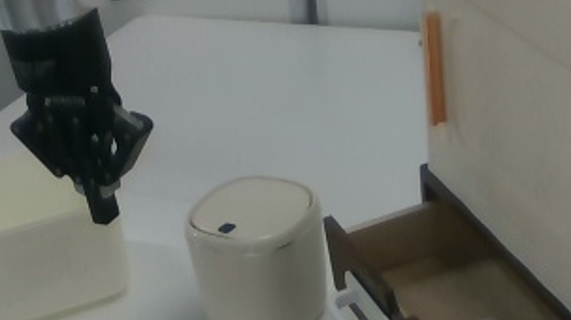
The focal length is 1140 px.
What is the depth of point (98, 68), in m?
0.87
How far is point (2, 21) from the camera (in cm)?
83.5
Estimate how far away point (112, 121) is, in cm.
90.3
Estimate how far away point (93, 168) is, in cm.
91.8
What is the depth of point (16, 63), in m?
0.86
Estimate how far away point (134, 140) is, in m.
0.88
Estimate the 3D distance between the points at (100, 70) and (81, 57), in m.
0.02
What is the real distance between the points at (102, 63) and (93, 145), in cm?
7.0
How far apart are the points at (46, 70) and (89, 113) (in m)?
0.05
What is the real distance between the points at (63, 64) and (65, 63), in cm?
0.2
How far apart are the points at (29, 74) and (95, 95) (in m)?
0.05
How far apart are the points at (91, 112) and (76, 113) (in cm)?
1.2
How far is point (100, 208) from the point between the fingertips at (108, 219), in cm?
2.2
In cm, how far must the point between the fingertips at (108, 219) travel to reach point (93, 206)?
2.2
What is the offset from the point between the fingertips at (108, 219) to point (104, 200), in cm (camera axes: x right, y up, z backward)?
0.0, 1.4, 2.1
